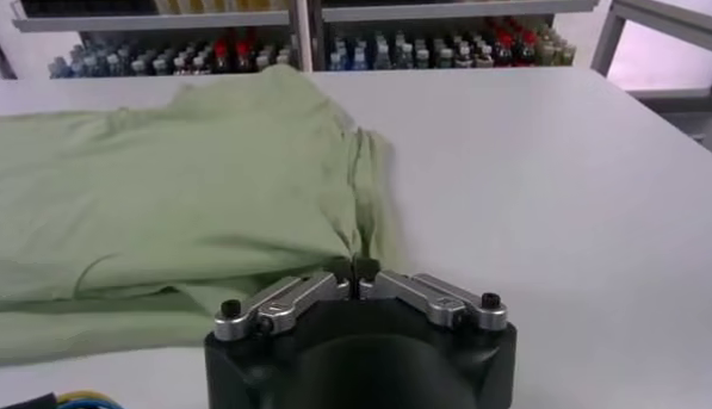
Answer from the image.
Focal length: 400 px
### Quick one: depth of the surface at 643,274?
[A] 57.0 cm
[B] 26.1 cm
[B] 26.1 cm

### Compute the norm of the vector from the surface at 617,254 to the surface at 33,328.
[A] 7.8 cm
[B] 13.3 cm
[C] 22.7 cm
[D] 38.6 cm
[D] 38.6 cm

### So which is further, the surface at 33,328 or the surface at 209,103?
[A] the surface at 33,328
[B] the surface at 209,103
[B] the surface at 209,103

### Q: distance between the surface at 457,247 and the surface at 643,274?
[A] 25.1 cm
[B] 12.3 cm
[B] 12.3 cm

